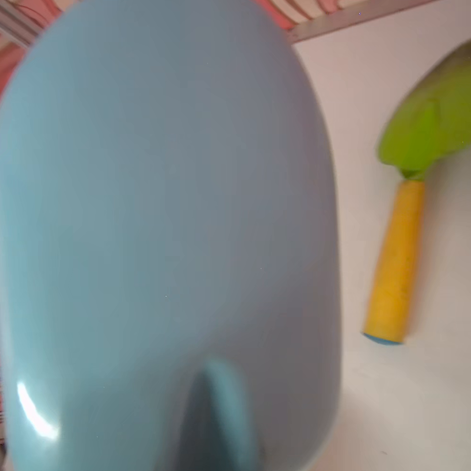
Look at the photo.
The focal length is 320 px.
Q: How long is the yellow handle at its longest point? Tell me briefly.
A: It comes to about 104 mm.
